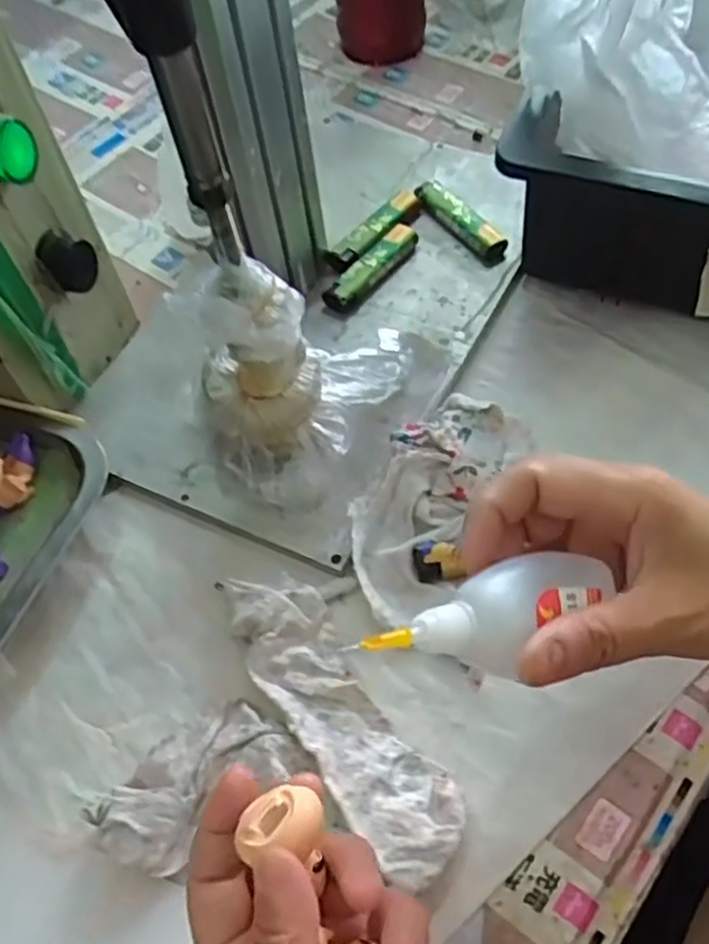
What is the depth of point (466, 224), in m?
0.488
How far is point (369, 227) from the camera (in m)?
0.489
